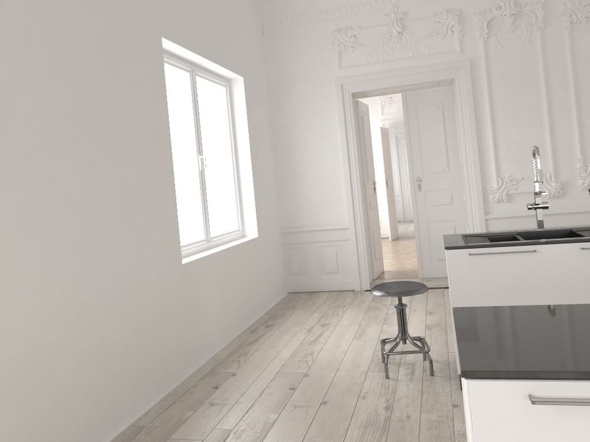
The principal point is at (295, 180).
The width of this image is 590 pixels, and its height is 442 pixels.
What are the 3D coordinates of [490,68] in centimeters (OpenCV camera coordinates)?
(222, -127, 579)

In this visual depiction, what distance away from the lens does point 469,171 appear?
5.85 meters

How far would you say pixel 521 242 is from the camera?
302 centimetres

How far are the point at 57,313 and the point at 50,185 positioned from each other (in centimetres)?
67

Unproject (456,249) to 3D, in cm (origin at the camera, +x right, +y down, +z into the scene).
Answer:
(99, 42, 312)

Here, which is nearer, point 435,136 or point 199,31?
point 199,31

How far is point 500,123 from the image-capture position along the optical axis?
5769 mm

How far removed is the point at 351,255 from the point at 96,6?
413cm

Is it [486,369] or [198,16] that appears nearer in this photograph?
[486,369]

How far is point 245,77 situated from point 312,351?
10.1 ft

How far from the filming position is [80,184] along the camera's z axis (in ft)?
9.49

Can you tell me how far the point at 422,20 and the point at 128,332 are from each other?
4693 millimetres

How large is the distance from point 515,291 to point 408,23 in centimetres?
388

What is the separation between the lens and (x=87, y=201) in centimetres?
294

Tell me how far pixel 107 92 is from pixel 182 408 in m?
2.06

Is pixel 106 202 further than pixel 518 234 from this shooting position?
No

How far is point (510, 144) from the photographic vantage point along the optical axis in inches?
226

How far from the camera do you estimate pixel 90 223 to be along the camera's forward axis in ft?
9.64

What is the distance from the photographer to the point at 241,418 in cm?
303

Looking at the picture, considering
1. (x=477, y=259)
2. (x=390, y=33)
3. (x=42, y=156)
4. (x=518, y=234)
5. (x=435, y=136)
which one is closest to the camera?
(x=42, y=156)

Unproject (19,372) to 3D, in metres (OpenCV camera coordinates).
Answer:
(-1.28, 0.89, 2.36)

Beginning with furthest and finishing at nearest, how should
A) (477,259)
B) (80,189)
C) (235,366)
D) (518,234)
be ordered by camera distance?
(235,366) > (518,234) > (477,259) > (80,189)

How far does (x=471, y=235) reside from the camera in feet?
11.7
